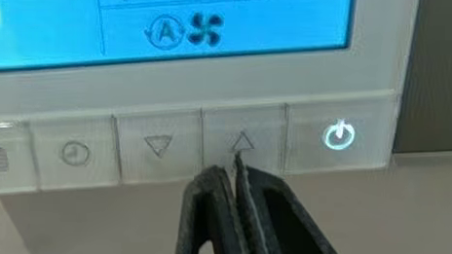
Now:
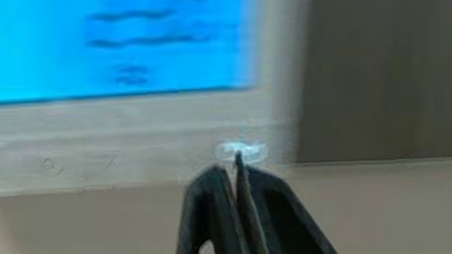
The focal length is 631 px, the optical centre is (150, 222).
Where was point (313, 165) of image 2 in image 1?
[427, 154]
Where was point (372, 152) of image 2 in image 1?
out of view
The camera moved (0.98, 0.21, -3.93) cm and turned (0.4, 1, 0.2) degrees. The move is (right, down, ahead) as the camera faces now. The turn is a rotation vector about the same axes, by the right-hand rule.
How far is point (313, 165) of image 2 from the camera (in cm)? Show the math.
Same point in image 1: (427, 154)
Lens distortion: small
Without the rotation = (427, 154) rotated by (-0.4, -1, -0.2) degrees = (414, 158)
Parallax in x = 414 - 313 = 101 px
Pixels from centre = 414 - 150 = 264 px
Depth = (focal length * move right - pixels from centre * move ahead) / parallax = (631 * 0.98 - 264 * (-3.93)) / 101 = (618.38 - (-1037.52)) / 101 = 1655.9 / 101 = 16.4 cm
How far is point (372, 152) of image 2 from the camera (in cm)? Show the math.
Same point in image 1: out of view, so can't triangulate
Depth ~ 16.1 cm
